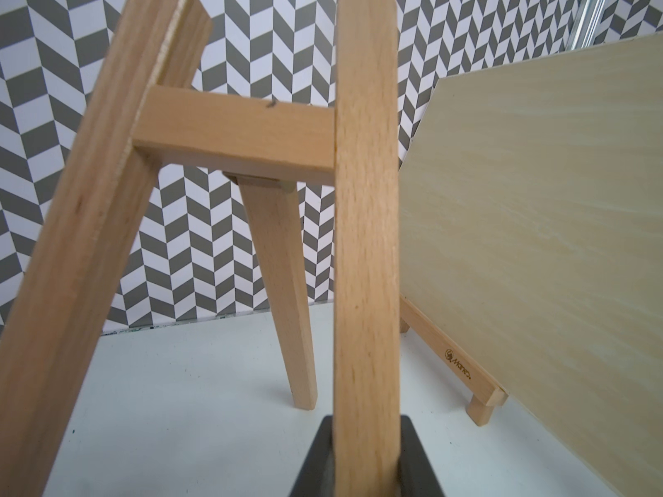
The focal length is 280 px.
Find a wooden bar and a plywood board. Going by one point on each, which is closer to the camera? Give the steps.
Wooden bar: pixel (34, 365), depth ≈ 8.2 cm
Plywood board: pixel (565, 168), depth ≈ 24.0 cm
Depths: 8.2 < 24.0
Closer: wooden bar
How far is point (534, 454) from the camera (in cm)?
24.8
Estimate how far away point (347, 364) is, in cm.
8.4
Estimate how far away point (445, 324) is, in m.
0.315
